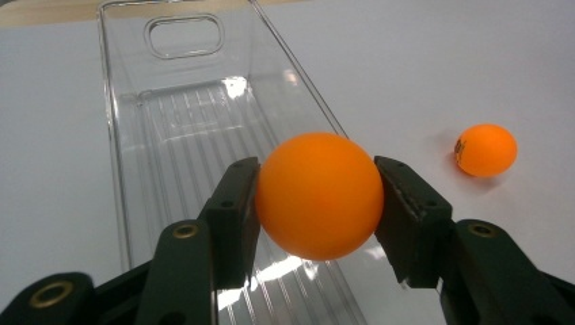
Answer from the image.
**Question:** I need the width of the orange ball at x=320, y=186.
**Answer:** 0.037 meters.

**Question:** Find the distance between the orange ball at x=320, y=186 and the camera.
**Answer:** 0.080 meters.

